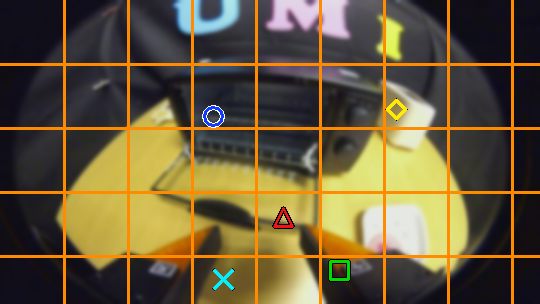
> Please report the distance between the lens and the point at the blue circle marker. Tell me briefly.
It's about 37.1 cm away.
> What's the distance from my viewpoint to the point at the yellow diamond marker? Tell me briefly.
Approximately 36.1 cm.
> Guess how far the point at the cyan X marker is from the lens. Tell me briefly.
15.3 cm, roughly.
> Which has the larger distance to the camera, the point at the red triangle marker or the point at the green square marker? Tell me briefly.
Farther: the point at the red triangle marker
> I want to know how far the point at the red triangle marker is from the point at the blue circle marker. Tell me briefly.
Approximately 29.1 cm.
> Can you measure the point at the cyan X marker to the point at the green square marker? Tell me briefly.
Approximately 17.6 cm.
